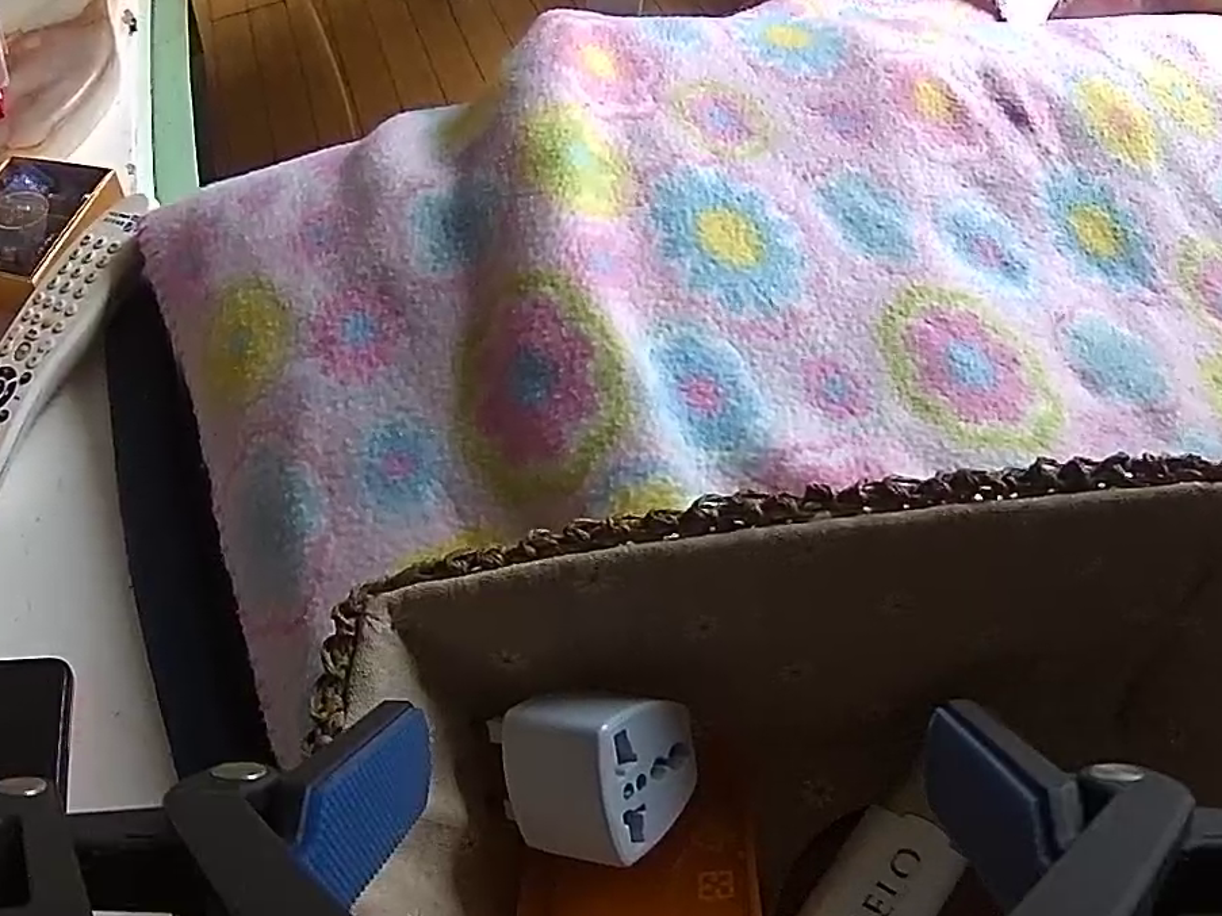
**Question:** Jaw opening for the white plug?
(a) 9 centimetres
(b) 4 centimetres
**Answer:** (b)

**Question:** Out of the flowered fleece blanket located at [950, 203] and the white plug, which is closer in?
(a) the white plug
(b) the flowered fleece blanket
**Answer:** (a)

